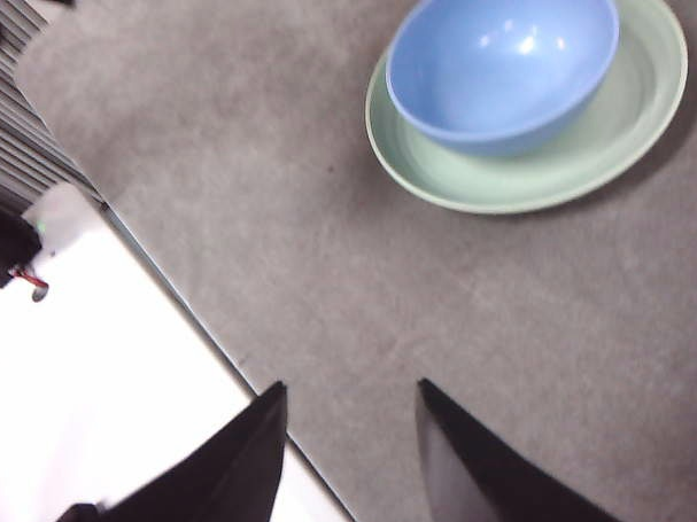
In standard image coordinates, is the x value of the blue bowl at (x=492, y=77) greater than half the image width? -> yes
In a 1x2 grid whose cells are indexed by decreasing x, which cell contains the blue bowl at (x=492, y=77), column 0 or column 1? -> column 0
